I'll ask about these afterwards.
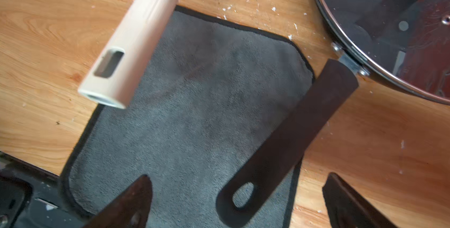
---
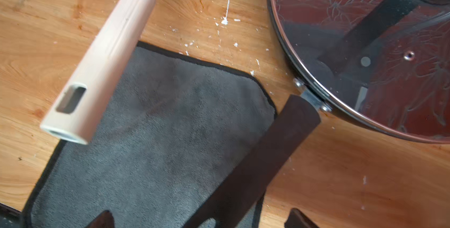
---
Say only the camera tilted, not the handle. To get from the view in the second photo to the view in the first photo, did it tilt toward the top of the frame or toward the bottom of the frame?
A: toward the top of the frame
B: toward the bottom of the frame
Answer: B
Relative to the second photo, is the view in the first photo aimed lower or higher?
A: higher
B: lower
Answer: B
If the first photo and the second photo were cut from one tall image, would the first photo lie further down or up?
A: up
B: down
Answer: B
